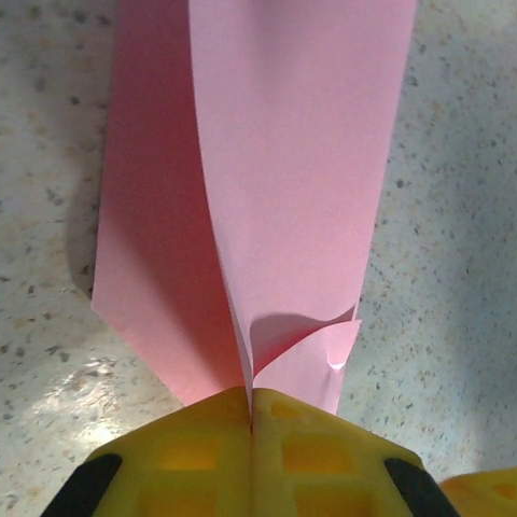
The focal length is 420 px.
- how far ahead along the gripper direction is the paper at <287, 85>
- 0.062 meters
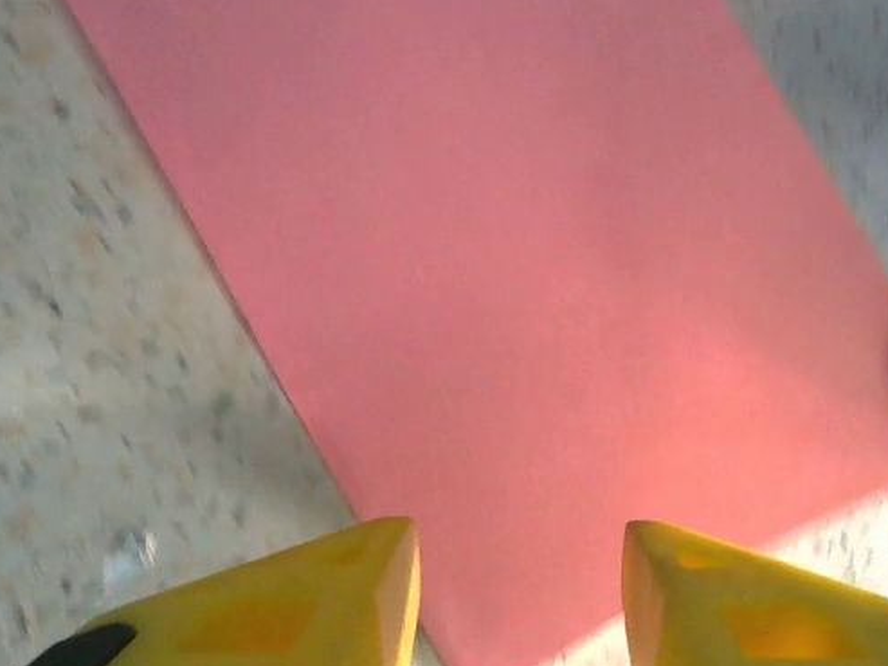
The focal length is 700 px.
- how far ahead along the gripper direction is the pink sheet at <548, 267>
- 0.064 meters
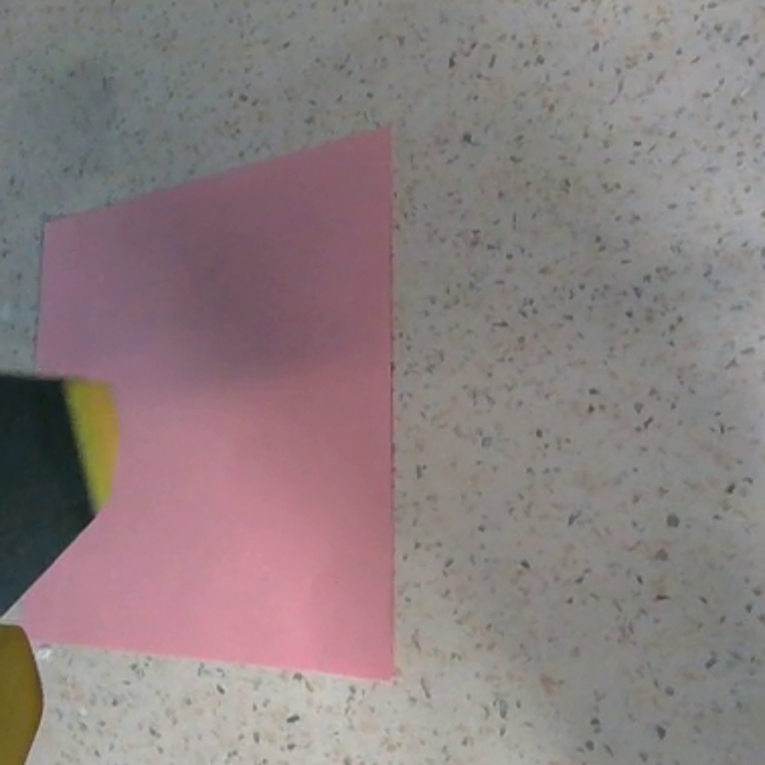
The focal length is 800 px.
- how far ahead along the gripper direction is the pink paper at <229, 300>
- 0.230 meters
